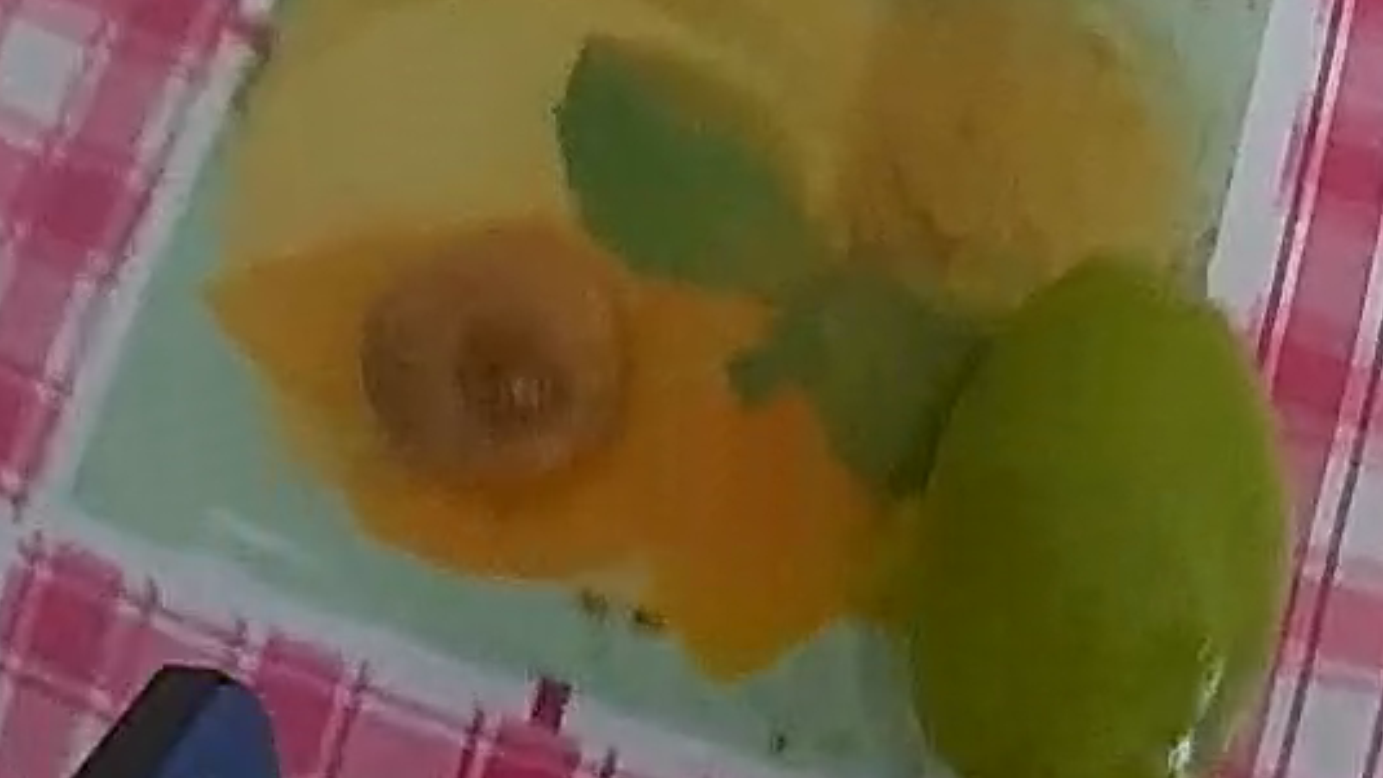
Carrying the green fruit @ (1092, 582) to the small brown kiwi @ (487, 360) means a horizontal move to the left in the frame.
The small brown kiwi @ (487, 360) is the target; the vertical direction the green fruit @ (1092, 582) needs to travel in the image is up.
